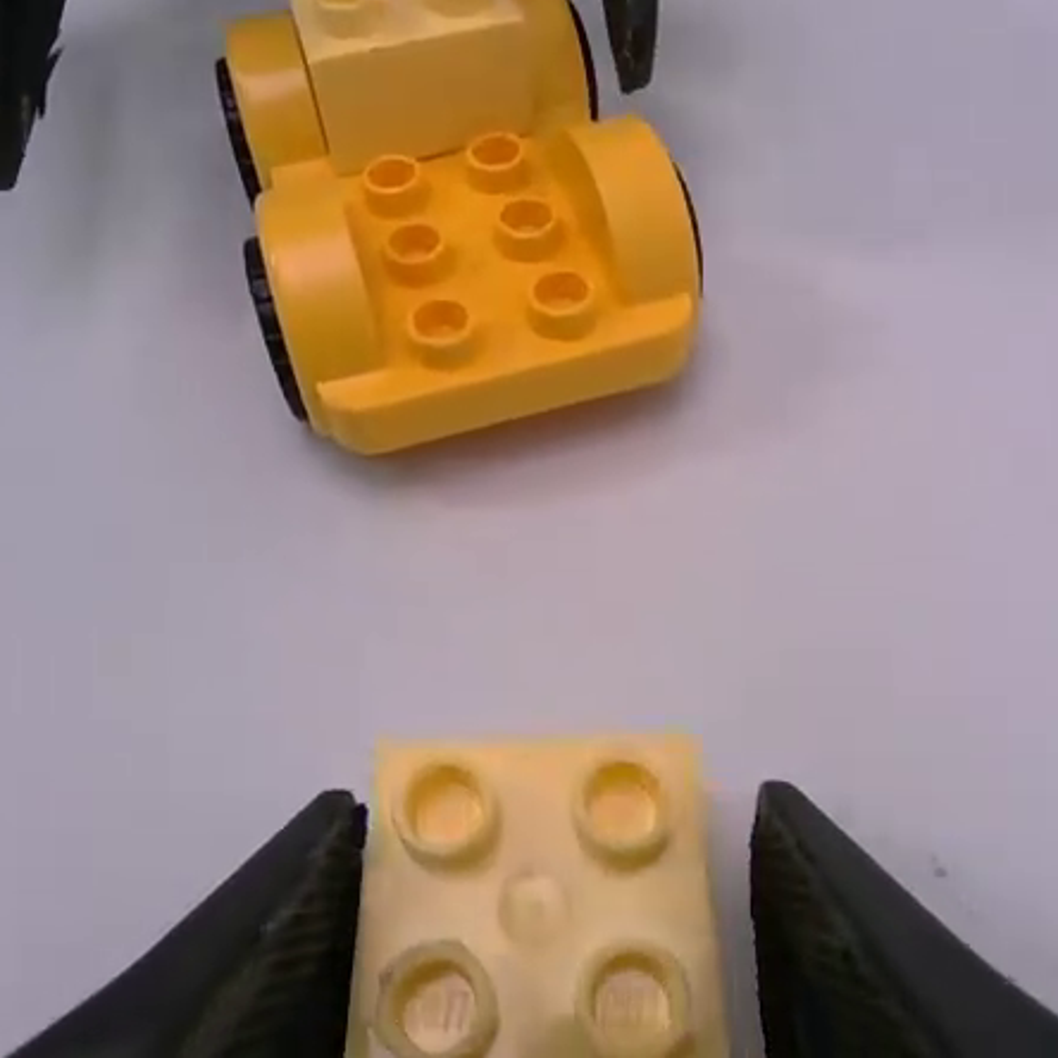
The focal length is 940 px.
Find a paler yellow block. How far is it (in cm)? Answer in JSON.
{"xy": [537, 913], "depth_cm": 8.7}
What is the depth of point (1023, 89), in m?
0.19
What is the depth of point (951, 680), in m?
0.12
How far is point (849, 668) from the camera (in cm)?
11.9
